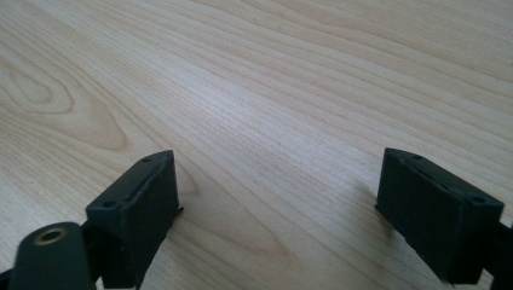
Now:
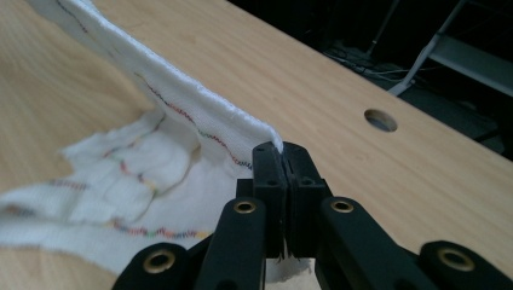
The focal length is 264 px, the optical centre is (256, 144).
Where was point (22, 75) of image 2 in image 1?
out of view
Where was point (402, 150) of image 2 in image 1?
out of view
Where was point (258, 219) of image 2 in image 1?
on the gripper
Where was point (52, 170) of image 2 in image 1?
out of view
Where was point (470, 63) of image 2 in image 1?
out of view
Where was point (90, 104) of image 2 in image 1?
out of view
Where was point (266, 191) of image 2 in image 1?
on the gripper
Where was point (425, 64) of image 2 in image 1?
out of view
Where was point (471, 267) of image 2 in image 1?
on the gripper
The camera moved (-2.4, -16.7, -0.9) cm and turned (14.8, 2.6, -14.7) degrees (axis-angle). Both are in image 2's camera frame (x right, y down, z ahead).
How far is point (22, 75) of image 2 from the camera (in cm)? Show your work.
In image 1: out of view, so can't triangulate
Depth ~ 30.5 cm
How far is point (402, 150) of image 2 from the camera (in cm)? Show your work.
In image 1: out of view, so can't triangulate
Depth ~ 34.0 cm
